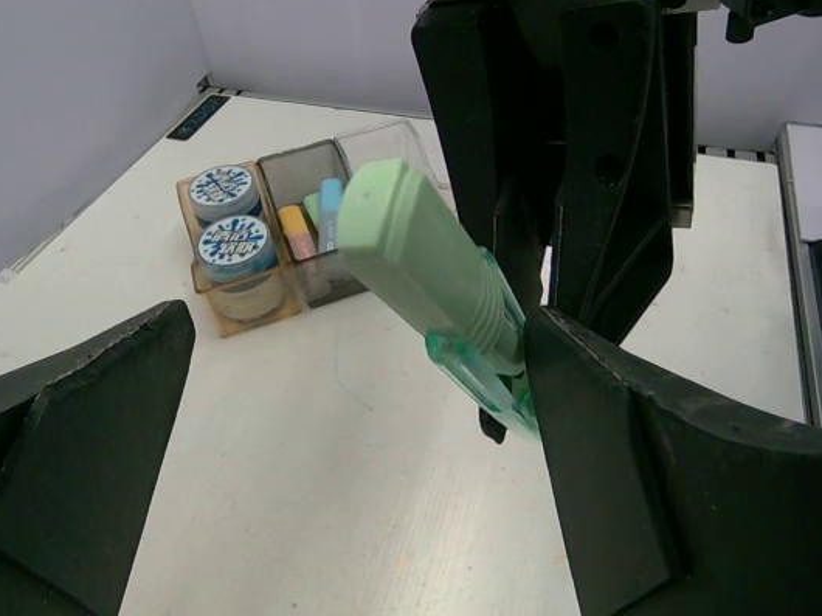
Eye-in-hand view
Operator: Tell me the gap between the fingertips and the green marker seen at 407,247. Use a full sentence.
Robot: Measured from the fingertips, the green marker seen at 407,247 is 0.048 meters away.
